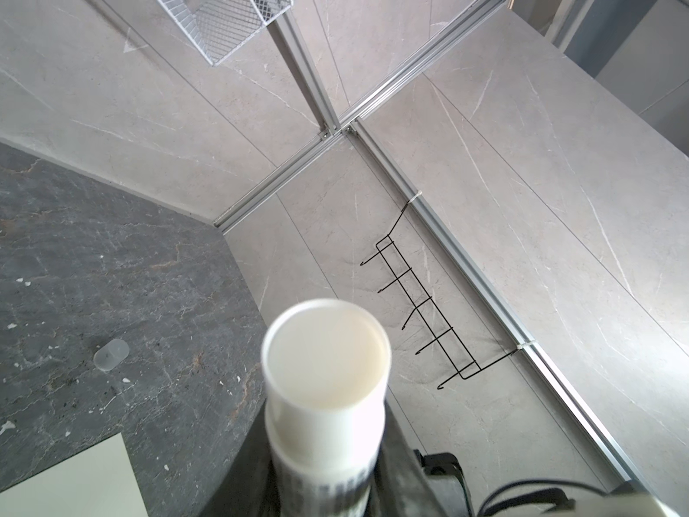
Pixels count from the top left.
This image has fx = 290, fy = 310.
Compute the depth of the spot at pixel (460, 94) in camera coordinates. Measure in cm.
75.1
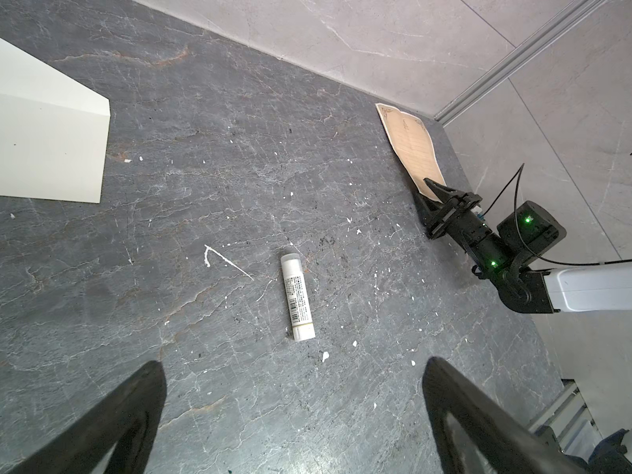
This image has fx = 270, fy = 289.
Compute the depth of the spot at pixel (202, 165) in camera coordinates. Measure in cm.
33.5
